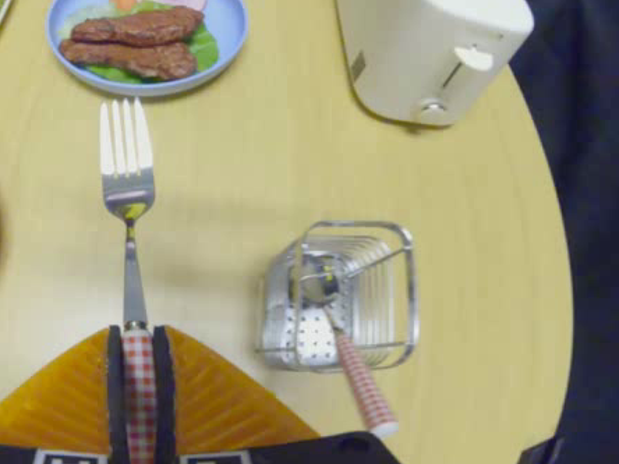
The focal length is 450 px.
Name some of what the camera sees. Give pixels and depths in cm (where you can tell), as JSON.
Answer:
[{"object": "wire cutlery holder", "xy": [342, 296]}, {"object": "fork", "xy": [126, 174], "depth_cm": 17.4}, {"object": "wooden table", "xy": [244, 187], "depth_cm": 37.7}]

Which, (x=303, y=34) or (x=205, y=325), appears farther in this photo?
(x=303, y=34)

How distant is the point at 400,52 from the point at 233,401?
343 millimetres

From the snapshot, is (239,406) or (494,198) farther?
(494,198)

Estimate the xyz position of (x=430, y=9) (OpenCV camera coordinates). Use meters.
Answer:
(0.107, -0.180, 0.297)

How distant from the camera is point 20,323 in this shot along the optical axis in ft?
0.930

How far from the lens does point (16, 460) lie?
6.0 centimetres

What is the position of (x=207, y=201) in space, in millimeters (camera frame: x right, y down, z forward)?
(-84, -29, 362)

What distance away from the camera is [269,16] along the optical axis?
17.89 inches

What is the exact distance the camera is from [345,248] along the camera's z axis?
13.89 inches

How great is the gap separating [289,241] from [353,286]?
6.9cm

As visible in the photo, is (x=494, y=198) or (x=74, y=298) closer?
(x=74, y=298)

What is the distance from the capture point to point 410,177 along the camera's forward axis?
433 mm

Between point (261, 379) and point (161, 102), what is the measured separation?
29.1 centimetres

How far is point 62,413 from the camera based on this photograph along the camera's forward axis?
86mm

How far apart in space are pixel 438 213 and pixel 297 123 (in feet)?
0.562

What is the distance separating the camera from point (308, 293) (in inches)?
13.26

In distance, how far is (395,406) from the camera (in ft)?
1.159
